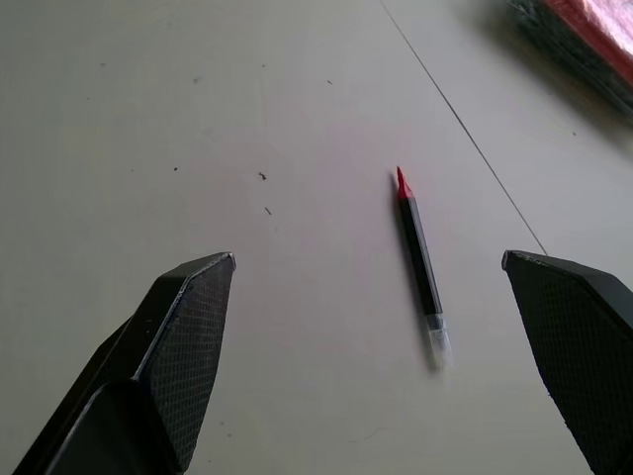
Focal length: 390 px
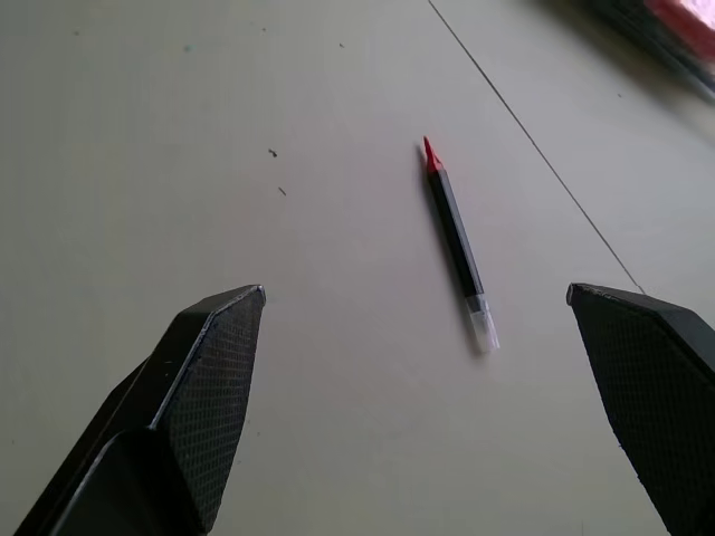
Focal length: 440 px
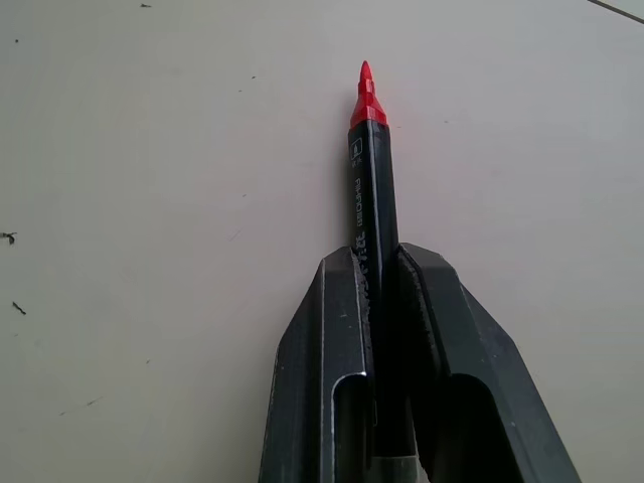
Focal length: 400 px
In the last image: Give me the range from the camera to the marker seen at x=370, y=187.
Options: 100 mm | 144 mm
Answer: 100 mm
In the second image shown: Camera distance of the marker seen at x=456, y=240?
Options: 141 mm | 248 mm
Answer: 248 mm
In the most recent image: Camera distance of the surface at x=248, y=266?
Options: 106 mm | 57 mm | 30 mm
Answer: 106 mm
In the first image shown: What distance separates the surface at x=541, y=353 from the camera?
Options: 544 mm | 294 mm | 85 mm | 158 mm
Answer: 85 mm
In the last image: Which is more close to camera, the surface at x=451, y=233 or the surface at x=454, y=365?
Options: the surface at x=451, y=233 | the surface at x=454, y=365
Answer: the surface at x=454, y=365
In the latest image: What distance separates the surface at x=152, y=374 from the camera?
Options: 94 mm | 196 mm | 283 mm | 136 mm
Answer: 94 mm
